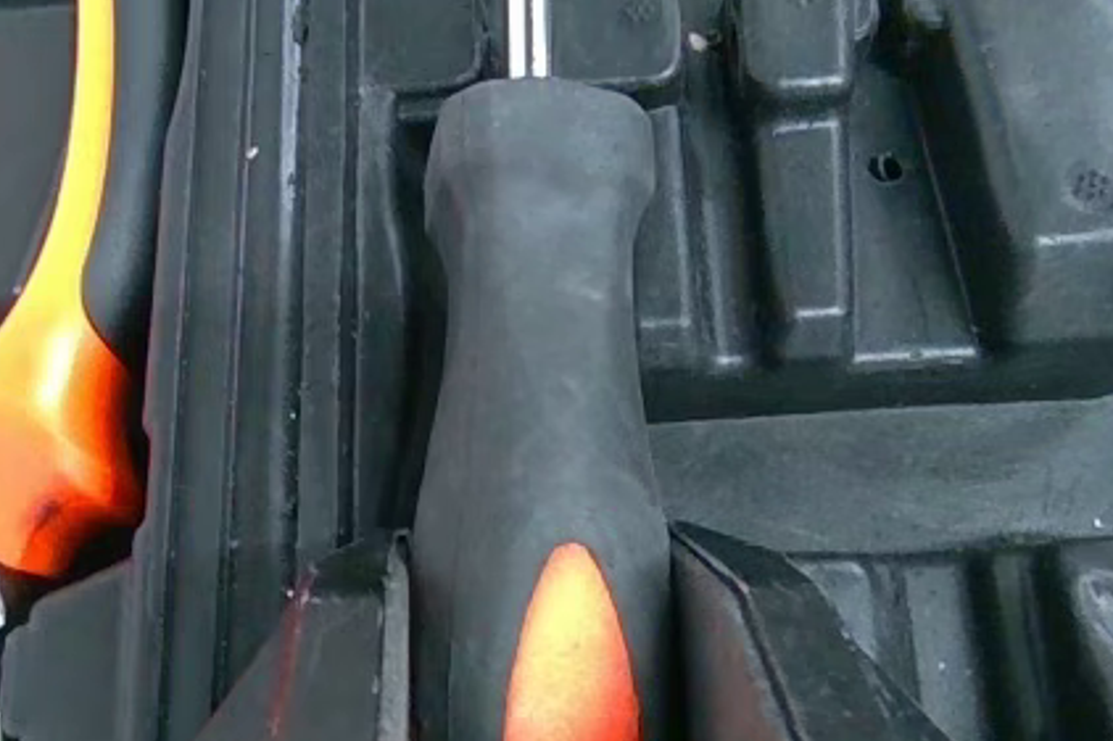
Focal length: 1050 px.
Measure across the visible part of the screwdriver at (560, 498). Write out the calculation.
Real size ≈ 1.9 cm
Edges: (420, 497), (658, 499)
Apparent size = sqrt((658 - 420)^2 + (499 - 497)^2) = 238 px
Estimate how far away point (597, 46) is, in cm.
11.3
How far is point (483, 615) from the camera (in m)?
0.077
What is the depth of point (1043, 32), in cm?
10.7
